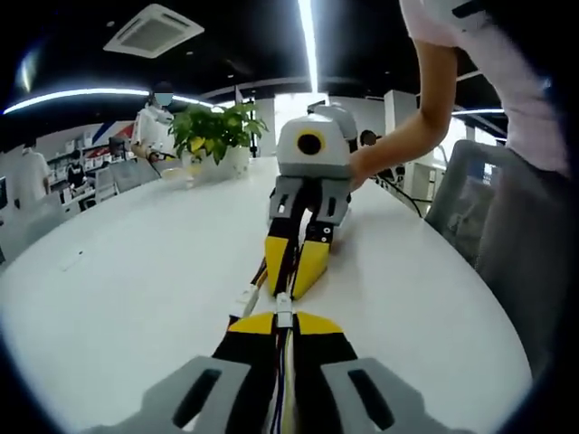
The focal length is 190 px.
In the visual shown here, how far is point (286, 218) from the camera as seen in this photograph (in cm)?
17.8

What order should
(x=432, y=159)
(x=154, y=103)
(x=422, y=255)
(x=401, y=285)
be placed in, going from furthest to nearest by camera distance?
(x=432, y=159), (x=154, y=103), (x=422, y=255), (x=401, y=285)

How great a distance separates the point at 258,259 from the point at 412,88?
17.809 feet

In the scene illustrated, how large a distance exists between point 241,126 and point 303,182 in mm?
526

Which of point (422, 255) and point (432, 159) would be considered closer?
point (422, 255)

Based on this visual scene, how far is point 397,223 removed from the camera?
0.889 ft

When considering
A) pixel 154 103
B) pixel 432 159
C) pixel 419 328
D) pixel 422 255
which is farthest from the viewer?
pixel 432 159

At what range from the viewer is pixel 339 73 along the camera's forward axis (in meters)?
3.308

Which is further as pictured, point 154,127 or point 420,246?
point 154,127

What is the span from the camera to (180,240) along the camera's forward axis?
24.1 cm

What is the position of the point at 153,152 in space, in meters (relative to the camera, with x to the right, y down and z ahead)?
(-0.889, -0.476, 0.958)

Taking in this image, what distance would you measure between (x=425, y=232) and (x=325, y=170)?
18.8 cm

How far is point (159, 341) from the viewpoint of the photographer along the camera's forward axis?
9.6 cm

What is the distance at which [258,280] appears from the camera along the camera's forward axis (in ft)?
0.517

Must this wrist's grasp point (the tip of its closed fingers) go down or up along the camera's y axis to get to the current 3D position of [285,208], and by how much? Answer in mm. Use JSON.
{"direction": "up", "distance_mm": 66}

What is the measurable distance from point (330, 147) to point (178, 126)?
25.54 inches

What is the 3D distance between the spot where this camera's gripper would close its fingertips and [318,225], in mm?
72

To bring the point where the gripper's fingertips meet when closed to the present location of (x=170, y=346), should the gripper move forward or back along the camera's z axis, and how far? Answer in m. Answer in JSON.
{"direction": "back", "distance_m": 0.030}

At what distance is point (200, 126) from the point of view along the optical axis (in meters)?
0.537

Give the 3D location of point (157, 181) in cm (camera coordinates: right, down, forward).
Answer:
(-78.3, -26.0, 93.0)

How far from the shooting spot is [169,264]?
188 millimetres

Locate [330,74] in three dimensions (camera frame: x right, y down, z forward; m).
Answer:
(1.000, -3.570, 3.424)

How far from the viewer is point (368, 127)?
14.784 feet

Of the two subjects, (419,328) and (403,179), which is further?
(403,179)

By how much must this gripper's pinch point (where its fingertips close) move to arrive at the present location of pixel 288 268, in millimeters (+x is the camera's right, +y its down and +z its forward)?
(2, -12, 39)

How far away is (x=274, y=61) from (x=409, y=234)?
14.603ft

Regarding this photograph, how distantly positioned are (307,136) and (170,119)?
57.46 inches
